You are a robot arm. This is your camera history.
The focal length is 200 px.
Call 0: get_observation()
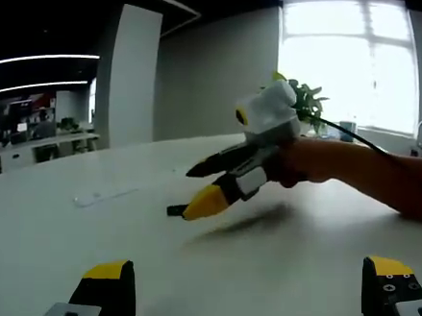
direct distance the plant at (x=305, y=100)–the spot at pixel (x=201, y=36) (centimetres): 263
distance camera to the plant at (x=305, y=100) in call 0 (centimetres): 85
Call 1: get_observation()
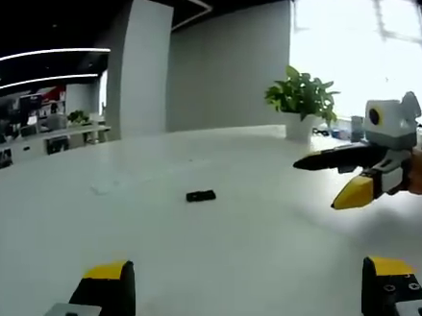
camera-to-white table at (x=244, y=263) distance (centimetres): 16
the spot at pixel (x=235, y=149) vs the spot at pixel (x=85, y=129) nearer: spot at pixel (x=235, y=149)
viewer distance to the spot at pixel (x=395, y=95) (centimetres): 142
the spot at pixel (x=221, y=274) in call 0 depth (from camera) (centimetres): 16
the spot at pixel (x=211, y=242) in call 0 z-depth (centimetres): 21
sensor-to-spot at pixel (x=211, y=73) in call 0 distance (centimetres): 278
